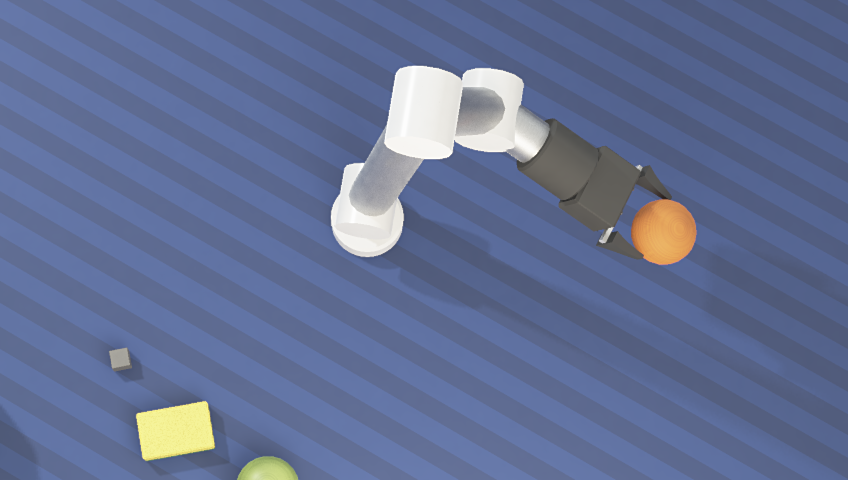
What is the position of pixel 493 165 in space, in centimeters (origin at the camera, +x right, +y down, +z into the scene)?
(9.3, -9.9, 238.5)

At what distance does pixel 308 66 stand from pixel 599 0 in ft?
1.341

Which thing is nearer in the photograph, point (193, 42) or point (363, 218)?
point (363, 218)

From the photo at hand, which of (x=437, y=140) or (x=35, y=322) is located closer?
(x=437, y=140)

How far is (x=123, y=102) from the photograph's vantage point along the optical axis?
238.8 cm

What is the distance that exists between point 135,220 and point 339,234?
27.1 centimetres

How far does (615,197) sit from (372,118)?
0.417 meters

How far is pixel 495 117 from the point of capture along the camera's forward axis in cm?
203.0

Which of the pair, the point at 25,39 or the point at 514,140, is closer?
the point at 514,140

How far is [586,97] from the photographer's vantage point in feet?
7.919

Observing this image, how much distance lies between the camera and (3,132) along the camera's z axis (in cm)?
237.1

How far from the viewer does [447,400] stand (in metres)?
2.305

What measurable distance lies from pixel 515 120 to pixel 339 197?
0.348 metres

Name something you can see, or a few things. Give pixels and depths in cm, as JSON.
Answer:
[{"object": "sponge", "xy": [175, 431], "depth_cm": 225.5}]

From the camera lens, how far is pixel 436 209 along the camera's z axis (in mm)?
2367

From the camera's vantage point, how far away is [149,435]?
2252 millimetres

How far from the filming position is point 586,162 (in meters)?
2.096

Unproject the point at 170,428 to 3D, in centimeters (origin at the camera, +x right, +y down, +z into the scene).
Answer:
(-32.0, 23.8, 225.6)
